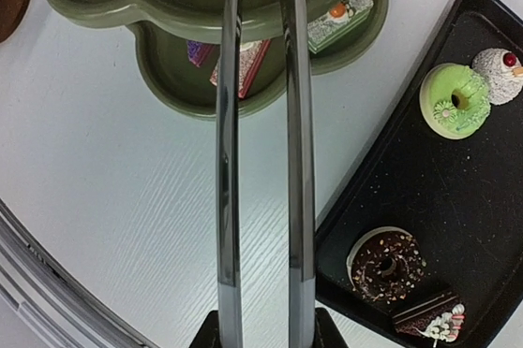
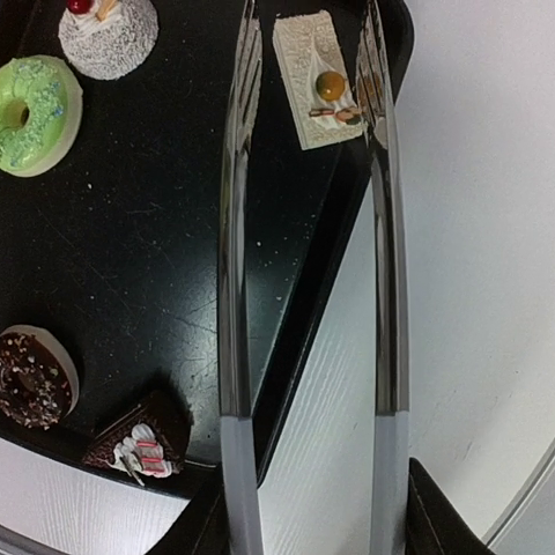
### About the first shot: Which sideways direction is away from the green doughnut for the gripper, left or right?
left

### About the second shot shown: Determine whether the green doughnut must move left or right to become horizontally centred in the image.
right

